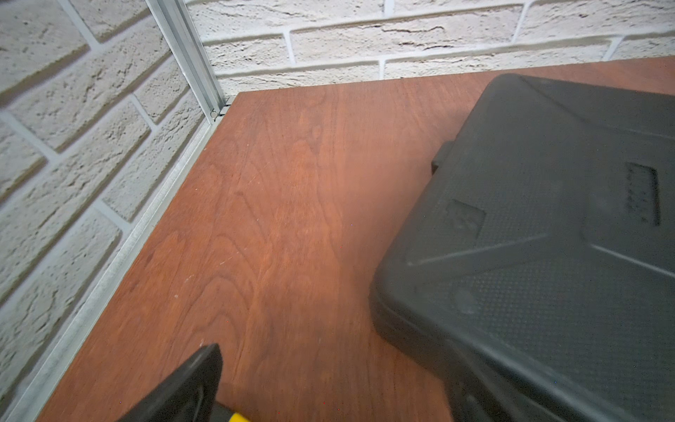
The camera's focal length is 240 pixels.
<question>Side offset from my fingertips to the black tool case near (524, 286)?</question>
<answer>It comes to 8.1 cm right.</answer>
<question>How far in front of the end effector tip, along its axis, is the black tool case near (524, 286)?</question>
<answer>Close to 1.5 cm.</answer>
